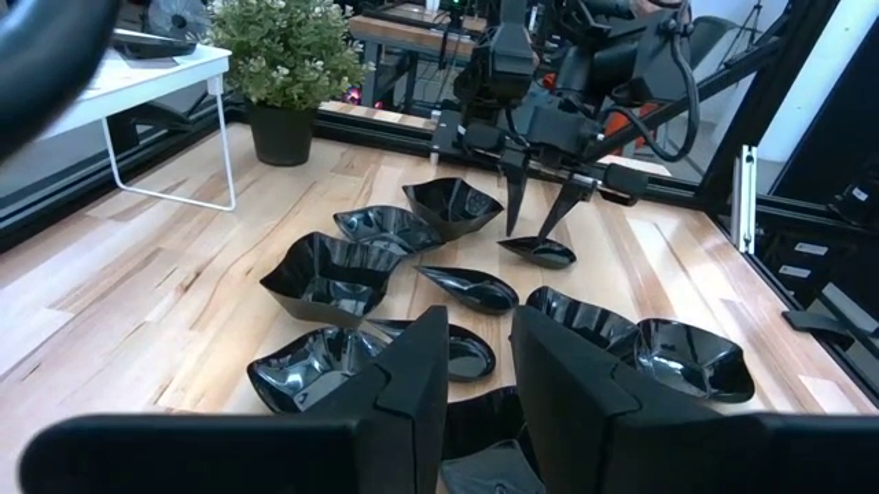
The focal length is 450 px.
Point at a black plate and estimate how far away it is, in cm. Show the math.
Position in the image: (327, 280)
Edge pixels: (276, 267), (385, 294)
Apparent size = sqrt((385 - 276)^2 + (294 - 267)^2) = 112 px
Physical size ≈ 9.1 cm
Depth = focal length * physical size / apparent size = 450 * 9.1 / 112 = 36.6 cm
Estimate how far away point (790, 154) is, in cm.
270.3
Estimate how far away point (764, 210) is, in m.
0.63
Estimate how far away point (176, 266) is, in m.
0.37
